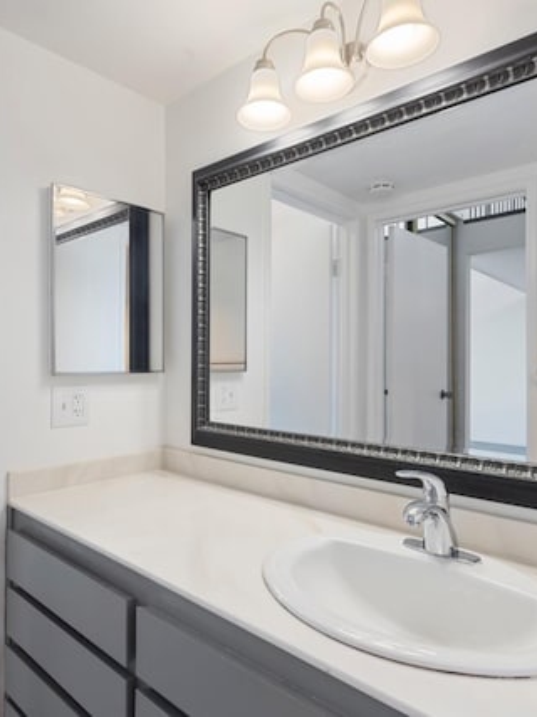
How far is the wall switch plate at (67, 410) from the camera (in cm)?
159.7
